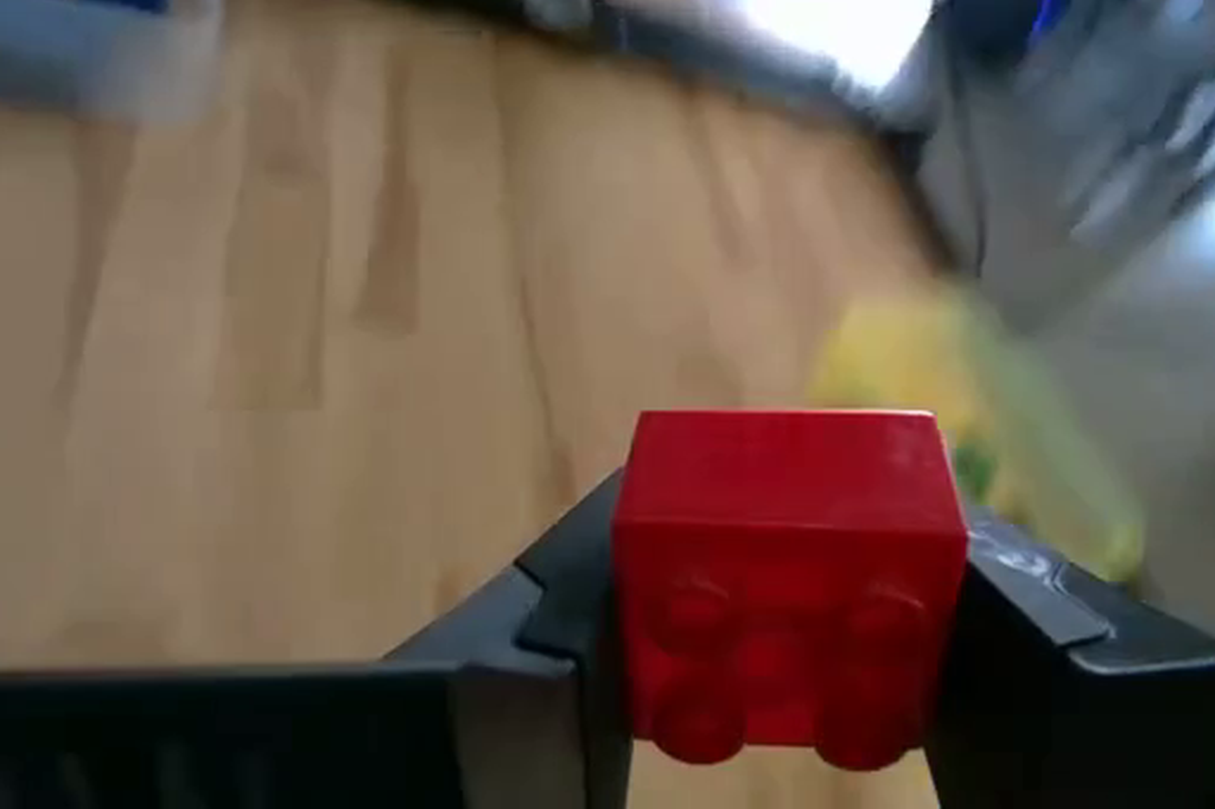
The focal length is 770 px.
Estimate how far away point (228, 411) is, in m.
0.317
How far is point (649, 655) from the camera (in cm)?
7.6
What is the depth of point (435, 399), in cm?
36.3
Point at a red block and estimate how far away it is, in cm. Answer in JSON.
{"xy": [791, 534], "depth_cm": 7.1}
